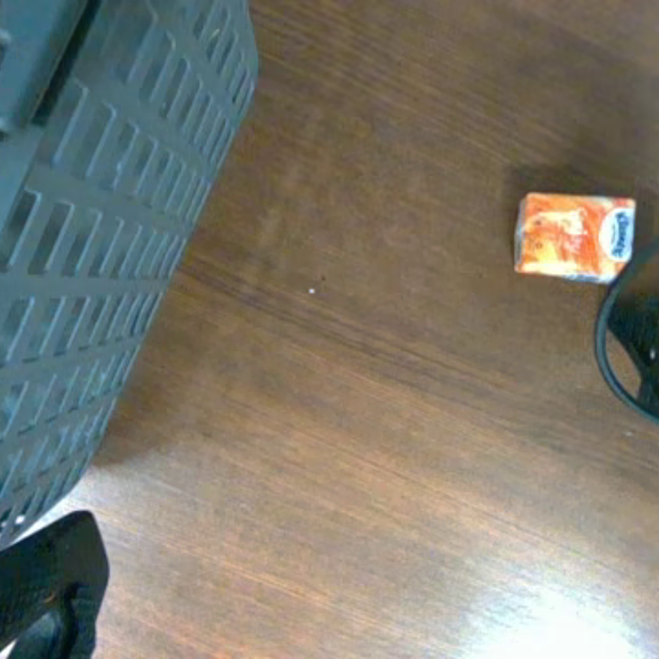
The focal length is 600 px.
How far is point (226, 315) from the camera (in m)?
0.417
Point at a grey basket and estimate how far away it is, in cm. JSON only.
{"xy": [0, 249], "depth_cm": 18.3}
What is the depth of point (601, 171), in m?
0.422
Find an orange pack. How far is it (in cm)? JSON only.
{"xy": [573, 235], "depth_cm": 39.6}
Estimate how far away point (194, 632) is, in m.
0.424
